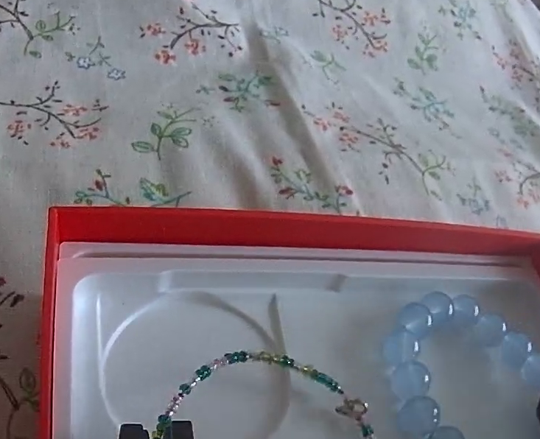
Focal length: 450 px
How far back from the lens is the surface at (281, 51)? 30.7 centimeters.
Please report the distance between the lens and the surface at (365, 359). 15.6 centimeters.
camera to the surface at (394, 4) distance pls 35.8 centimeters.
distance camera the surface at (183, 401) 13.2 centimeters.
What's the camera's distance to the surface at (233, 172)? 23.4 centimeters.
camera to the surface at (393, 202) distance pls 25.0 centimeters.
